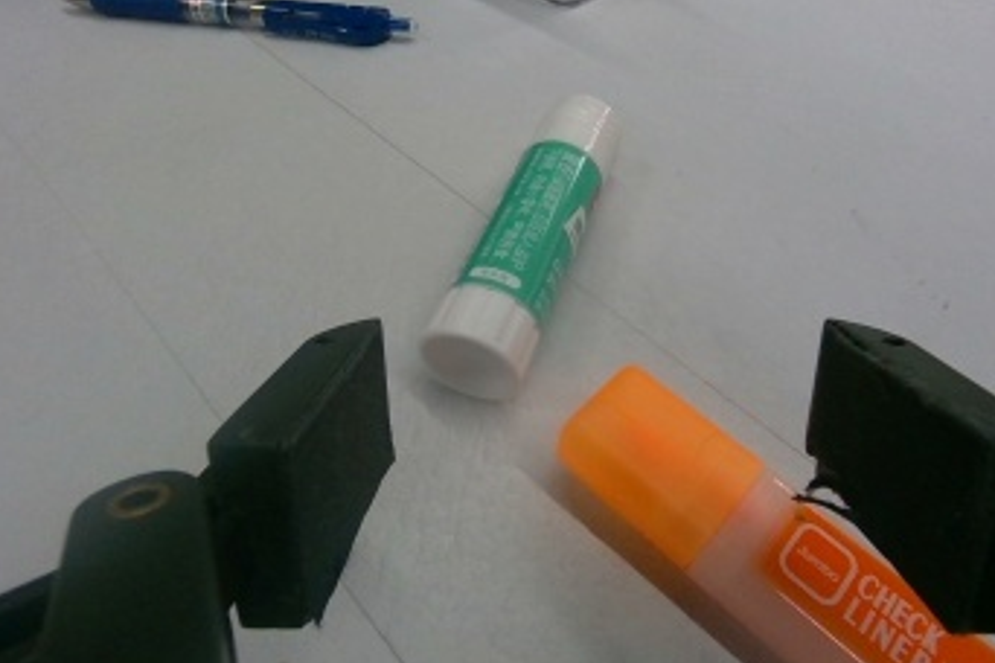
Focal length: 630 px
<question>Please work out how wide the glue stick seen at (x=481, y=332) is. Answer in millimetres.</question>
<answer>Approx. 21mm.</answer>
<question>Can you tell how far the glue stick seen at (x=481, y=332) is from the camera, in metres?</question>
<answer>Approx. 0.14m.</answer>
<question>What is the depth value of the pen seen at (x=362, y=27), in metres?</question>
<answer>Approx. 0.25m.</answer>
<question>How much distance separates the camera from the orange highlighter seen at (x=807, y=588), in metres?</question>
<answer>Approx. 0.11m.</answer>
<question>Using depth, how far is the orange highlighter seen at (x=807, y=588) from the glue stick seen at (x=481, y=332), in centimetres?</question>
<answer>Approx. 8cm.</answer>
